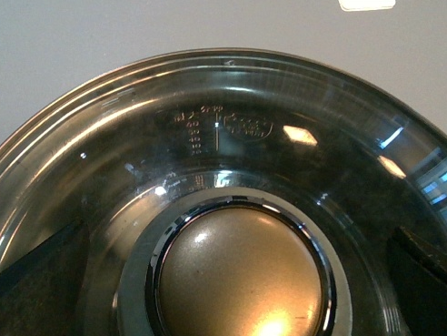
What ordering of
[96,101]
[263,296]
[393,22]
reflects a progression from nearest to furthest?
[263,296] < [96,101] < [393,22]

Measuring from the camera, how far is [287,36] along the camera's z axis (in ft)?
1.274

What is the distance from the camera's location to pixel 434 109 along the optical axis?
347mm

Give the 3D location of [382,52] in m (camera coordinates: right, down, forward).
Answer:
(0.164, -0.119, 0.379)

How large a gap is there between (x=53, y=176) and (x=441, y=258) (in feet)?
0.487

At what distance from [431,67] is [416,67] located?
0.047ft

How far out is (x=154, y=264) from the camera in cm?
9.3

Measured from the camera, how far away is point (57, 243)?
8.5cm

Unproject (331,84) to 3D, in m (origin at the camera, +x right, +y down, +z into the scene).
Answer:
(0.052, -0.041, 0.179)

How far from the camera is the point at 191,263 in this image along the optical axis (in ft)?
0.300

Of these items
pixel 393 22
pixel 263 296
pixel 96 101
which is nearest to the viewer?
pixel 263 296

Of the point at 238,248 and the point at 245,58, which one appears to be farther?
the point at 245,58

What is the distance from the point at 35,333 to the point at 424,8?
476mm

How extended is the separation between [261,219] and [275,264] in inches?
0.47

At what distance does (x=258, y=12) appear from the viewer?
40.4 cm

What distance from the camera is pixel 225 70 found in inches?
7.05

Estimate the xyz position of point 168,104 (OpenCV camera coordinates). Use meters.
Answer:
(-0.027, -0.032, 0.178)

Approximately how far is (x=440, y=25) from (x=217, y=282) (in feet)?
1.409

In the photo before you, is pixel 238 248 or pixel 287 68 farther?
pixel 287 68

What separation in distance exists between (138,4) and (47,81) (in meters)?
0.140

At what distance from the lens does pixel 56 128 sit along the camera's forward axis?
0.160 m

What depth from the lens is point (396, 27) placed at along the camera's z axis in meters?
0.396

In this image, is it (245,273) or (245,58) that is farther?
(245,58)
